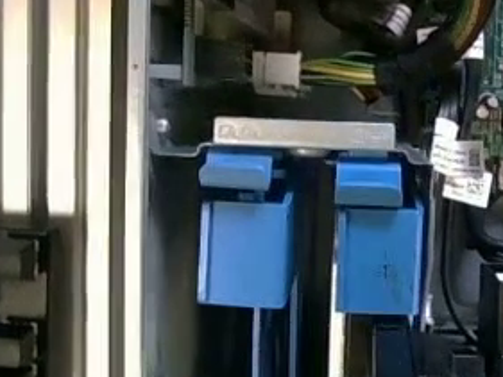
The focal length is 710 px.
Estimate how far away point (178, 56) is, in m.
0.184
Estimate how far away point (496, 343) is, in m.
0.240
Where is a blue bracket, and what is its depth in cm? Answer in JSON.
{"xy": [380, 249], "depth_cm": 17.4}
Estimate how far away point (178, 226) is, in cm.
19.0
